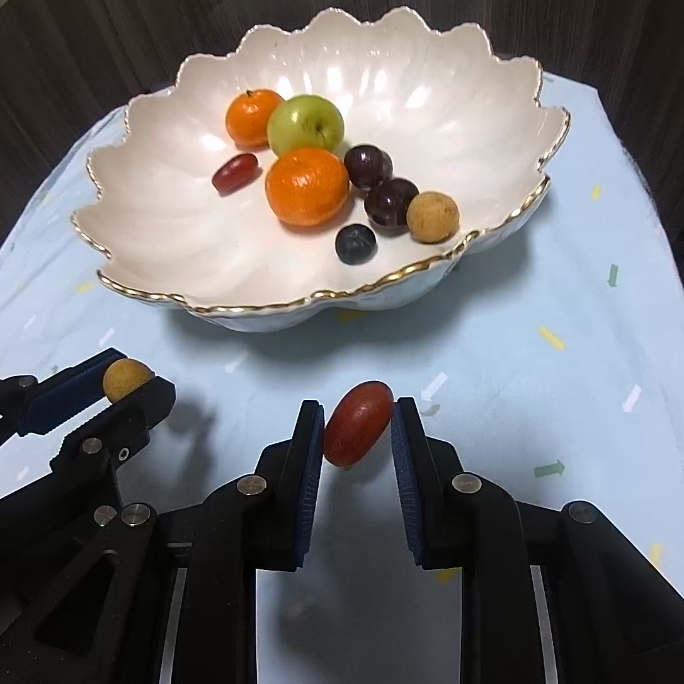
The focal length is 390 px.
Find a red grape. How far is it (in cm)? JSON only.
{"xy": [358, 422], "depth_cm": 11.7}
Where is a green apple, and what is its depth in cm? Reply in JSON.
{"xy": [305, 125], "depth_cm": 21.3}
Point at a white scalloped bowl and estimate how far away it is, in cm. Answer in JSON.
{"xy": [150, 247], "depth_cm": 20.2}
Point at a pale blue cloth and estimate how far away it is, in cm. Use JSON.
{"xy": [572, 354], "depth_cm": 16.5}
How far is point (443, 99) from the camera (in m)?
0.247
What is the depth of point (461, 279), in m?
0.196
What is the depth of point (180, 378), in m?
0.189
